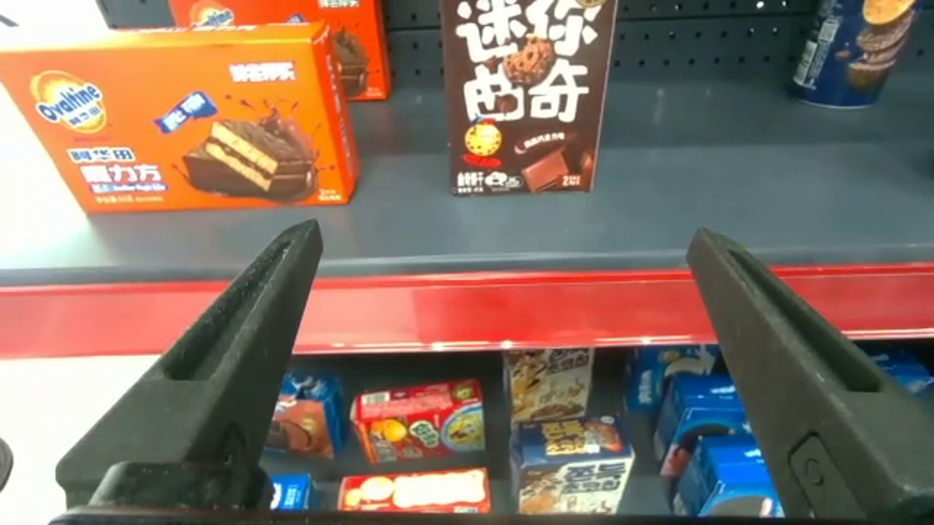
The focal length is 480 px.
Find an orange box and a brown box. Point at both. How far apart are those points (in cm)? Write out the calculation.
Orange box: pixel (205, 124), depth ≈ 27.0 cm
Brown box: pixel (529, 95), depth ≈ 26.4 cm
Offset across the image ≈ 18.5 cm
Depth offset = 27.0 - 26.4 = 0.6 cm
Distance = √(offset across the image² + depth offset²) = √(18.5² + 0.6²) = 18.5 cm
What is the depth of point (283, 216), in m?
0.30
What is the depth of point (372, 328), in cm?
25.7
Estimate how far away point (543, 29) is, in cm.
24.2
